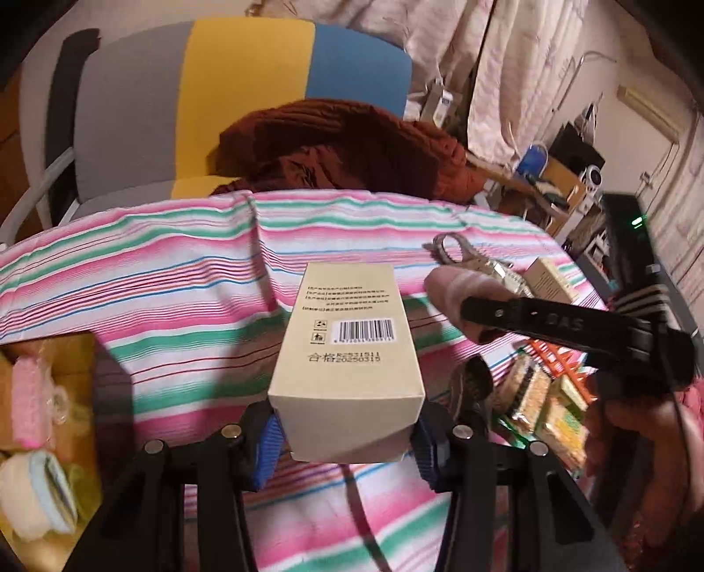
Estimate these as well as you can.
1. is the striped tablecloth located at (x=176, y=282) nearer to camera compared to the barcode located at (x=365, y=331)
no
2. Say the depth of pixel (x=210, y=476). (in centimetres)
5.5 centimetres.
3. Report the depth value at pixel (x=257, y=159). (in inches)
Pixel (x=257, y=159) sits about 24.4 inches away.
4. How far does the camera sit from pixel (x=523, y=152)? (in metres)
About 1.164 metres from the camera.
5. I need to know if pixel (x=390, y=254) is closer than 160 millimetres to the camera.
no
